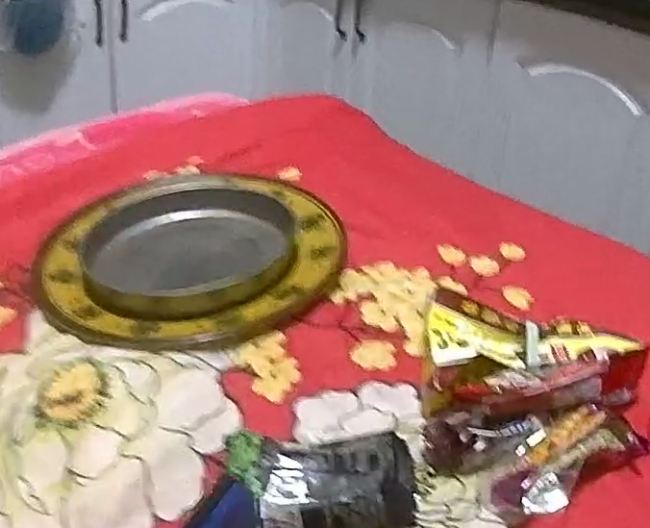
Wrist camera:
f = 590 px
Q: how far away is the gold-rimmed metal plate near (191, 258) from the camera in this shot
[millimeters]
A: 365
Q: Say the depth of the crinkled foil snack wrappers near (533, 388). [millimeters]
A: 235
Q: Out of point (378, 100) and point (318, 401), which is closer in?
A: point (318, 401)
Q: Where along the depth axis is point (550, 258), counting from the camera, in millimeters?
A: 367
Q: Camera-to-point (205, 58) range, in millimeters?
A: 1520
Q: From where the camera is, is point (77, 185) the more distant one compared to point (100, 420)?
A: yep
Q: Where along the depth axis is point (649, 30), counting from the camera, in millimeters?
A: 708
